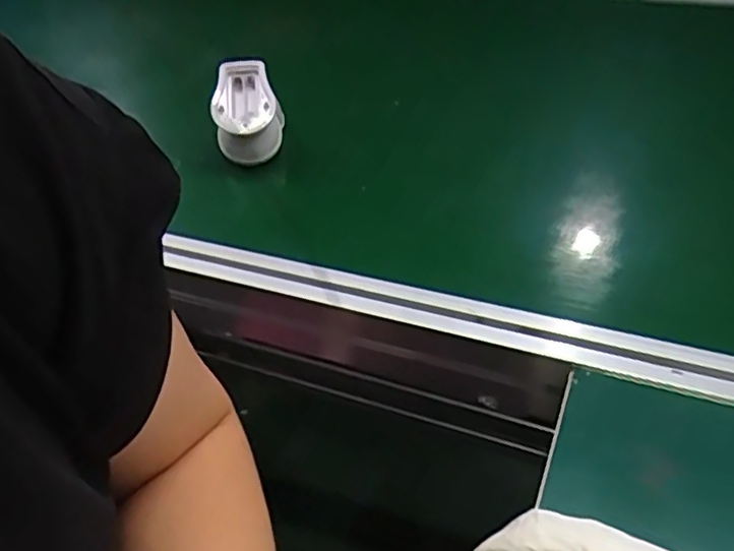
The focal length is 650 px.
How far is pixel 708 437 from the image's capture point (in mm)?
419

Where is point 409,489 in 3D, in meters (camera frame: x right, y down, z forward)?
(0.077, 0.391, 1.195)

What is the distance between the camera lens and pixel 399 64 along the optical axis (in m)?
0.960

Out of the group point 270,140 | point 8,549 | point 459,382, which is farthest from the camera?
point 270,140

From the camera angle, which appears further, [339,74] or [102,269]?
[339,74]

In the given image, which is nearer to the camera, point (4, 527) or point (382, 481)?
point (4, 527)

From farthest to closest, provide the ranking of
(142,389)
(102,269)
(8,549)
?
(142,389) → (102,269) → (8,549)

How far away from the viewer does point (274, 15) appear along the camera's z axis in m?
1.144

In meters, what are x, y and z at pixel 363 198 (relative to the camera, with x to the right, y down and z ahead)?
(-0.006, -0.127, 1.086)

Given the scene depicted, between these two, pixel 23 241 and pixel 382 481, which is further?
pixel 382 481

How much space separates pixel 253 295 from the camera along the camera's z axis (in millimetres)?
508

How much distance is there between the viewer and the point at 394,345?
1.584 feet

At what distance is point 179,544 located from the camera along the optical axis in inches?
11.57

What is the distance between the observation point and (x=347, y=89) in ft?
3.434

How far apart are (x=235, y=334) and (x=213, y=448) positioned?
214 millimetres

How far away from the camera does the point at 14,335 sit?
0.217 meters

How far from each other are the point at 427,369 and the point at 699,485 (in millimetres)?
199

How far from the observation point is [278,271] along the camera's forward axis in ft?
1.670

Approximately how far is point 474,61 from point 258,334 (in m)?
0.486

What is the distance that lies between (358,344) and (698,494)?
0.850 feet

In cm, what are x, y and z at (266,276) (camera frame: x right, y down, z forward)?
(-7.7, 0.0, 50.6)

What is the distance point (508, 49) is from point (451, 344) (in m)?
0.444

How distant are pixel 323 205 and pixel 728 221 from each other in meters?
0.633
